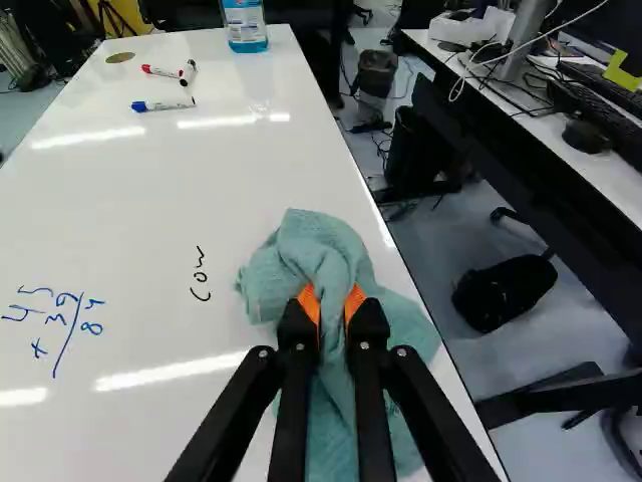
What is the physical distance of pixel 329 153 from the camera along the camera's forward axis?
0.42 metres

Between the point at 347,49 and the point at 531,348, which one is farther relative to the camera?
the point at 347,49

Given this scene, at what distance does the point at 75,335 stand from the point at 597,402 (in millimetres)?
1058

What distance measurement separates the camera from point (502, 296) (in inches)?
34.20

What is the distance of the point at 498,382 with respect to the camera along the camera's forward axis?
0.93 meters

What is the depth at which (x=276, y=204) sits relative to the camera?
1.139ft

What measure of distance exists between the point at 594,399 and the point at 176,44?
5.022 feet

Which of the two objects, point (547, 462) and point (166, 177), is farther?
point (547, 462)

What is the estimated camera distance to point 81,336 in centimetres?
23.8

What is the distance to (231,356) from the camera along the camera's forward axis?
23.3 cm

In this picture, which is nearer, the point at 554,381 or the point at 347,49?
the point at 554,381

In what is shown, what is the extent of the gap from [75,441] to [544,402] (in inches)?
43.29

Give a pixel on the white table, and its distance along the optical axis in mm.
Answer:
[131, 211], 333 mm

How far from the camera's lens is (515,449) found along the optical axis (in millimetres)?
794

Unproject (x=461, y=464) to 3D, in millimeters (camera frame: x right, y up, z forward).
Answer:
(44, -71, 78)

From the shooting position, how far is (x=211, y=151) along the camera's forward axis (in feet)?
1.36

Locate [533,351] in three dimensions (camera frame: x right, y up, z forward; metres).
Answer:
(0.854, -0.423, 0.996)

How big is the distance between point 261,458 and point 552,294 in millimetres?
1478
